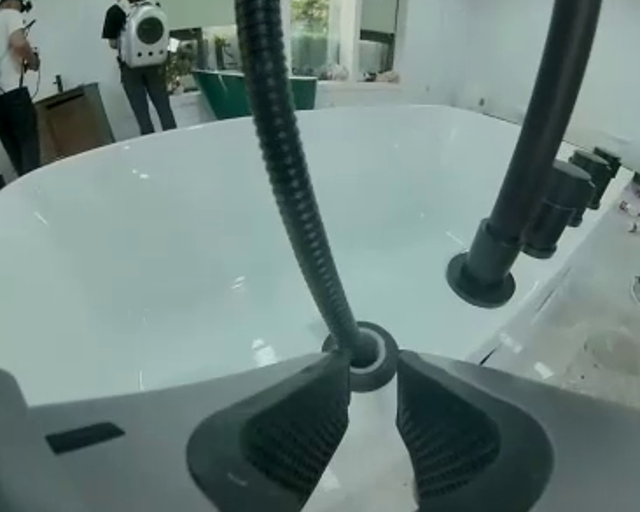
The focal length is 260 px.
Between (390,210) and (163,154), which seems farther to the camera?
(390,210)

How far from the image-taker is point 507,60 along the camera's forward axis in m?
2.655

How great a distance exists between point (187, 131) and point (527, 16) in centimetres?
455.4

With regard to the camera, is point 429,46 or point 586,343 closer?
point 586,343

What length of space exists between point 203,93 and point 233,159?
2.241m

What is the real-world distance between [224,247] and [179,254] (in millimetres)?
130

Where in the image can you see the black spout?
[555,37]

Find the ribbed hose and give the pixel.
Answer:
(273,70)

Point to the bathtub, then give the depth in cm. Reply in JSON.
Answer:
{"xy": [153, 229], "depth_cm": 67.4}

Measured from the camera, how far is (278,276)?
85.4cm

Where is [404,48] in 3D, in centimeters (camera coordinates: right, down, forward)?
(111.1, -297.8, 295.9)

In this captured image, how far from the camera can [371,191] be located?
0.891 meters

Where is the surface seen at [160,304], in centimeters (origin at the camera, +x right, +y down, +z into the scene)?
(-47.1, 14.8, 74.6)

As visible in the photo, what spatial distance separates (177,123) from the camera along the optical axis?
2.630 m

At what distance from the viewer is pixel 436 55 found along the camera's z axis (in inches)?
123.11

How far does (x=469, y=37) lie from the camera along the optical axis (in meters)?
3.006

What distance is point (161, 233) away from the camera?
0.687m

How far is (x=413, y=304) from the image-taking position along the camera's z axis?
0.745 meters

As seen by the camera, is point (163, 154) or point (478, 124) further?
point (478, 124)

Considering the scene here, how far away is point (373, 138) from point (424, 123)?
233 millimetres
